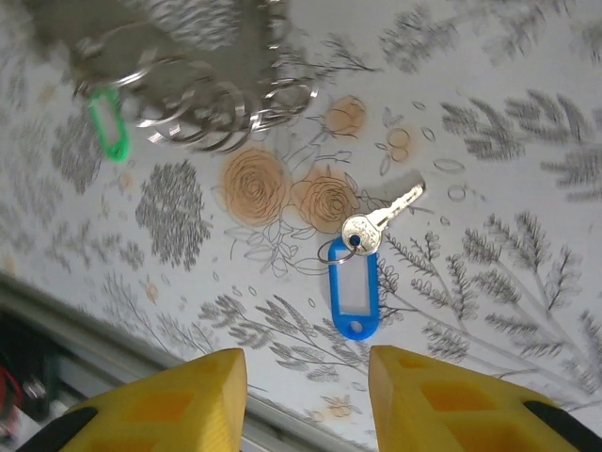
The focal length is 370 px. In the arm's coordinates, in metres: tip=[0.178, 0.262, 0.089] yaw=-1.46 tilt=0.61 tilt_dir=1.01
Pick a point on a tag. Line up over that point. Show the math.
Tag: at (354, 278)
Spot straight below the gripper: (390, 295)
Offset right in the picture ≈ -0.016 m
Offset up in the picture ≈ 0.007 m
Picture right, in the arm's axes = (cos(yaw), sin(yaw)) = (cos(-1.46), sin(-1.46)) = (0.111, -0.994)
Picture up, in the arm's axes = (-sin(yaw), cos(yaw)) = (0.994, 0.111)
Move = offset right · picture right + offset up · picture up = -0.016 · (0.111, -0.994) + 0.007 · (0.994, 0.111) = (0.005, 0.017) m
Target = tip + move = (0.178, 0.262) + (0.005, 0.017) = (0.183, 0.279) m
Distance to move = √(0.005² + 0.017²) = 0.018 m
Lined up before the move (within 0.02 m)? 0.018 < 0.02, so yes
